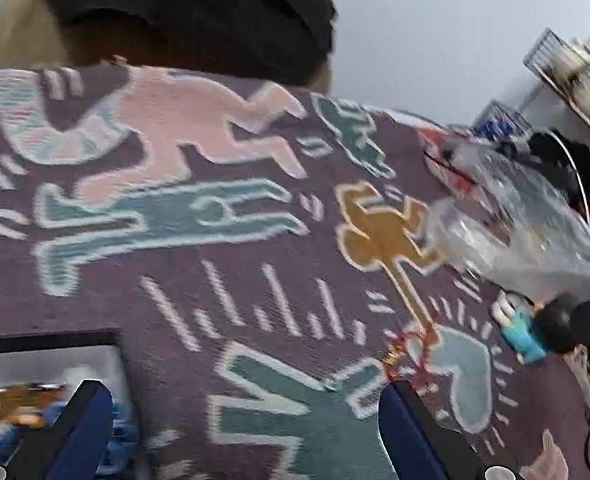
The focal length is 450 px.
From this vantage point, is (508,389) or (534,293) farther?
(534,293)

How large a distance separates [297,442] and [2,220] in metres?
0.240

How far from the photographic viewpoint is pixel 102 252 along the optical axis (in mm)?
273

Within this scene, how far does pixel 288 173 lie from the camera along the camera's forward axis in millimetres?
431

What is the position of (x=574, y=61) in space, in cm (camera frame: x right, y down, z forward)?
(53.3, -33.7, 66.8)

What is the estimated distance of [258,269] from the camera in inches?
12.98

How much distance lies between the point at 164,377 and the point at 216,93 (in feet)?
0.930

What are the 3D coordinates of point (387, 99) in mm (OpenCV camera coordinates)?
(257, -382, 1155)

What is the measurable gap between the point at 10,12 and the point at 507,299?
2.222 feet

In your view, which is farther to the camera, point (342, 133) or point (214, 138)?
point (342, 133)

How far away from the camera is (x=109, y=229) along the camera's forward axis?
287 millimetres

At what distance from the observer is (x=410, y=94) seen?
1.098 metres

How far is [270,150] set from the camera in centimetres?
44.2

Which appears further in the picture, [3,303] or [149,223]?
[149,223]

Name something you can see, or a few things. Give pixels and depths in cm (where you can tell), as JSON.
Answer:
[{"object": "purple rug", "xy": [110, 286], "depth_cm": 26.0}, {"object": "crumpled clear plastic bag", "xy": [521, 221]}]

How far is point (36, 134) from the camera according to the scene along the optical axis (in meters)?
0.310

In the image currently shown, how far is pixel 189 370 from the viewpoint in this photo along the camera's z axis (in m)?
0.250

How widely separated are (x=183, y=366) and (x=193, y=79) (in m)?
0.273
